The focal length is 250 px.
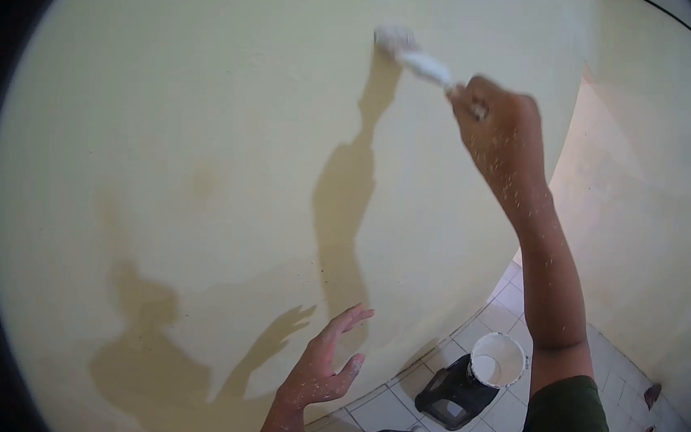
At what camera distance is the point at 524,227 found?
7.18 inches

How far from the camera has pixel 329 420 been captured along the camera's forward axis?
1.079 m

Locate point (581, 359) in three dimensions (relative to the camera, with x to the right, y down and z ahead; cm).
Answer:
(29.0, 18.4, 16.6)

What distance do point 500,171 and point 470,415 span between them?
1382 millimetres

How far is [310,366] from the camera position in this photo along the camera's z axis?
0.281 meters

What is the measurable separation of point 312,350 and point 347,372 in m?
0.054

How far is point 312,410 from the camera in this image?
1.029m

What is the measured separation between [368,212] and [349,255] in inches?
3.33

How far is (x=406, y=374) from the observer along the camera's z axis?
1.343 m

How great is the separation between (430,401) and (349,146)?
139.0 centimetres

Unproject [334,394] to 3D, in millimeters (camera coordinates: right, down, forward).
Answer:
(-20, 223, 258)

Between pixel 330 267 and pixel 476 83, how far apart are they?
1.149 ft

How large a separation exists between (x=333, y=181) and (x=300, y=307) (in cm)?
25.9

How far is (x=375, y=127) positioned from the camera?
1.036ft

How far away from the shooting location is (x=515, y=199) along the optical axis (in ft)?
0.581

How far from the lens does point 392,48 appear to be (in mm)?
240

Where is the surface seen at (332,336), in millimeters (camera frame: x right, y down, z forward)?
(-19, 150, 289)

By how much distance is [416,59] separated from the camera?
0.222m
